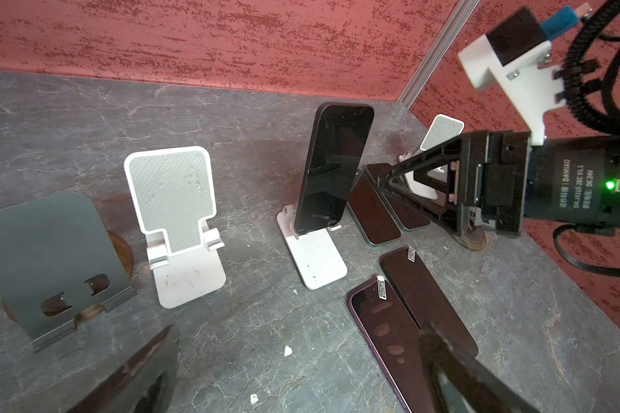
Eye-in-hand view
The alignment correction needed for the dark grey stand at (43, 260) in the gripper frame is 19.2 centimeters left and 3.2 centimeters down.
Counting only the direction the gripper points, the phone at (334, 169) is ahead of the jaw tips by 18.7 centimeters.
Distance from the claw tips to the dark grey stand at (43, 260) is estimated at 21.1 centimeters.
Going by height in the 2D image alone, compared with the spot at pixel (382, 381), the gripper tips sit higher.
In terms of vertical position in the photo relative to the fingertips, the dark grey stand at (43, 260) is further up.
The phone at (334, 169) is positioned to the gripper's right.
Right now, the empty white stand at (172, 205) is 17.5 centimeters from the gripper tips.
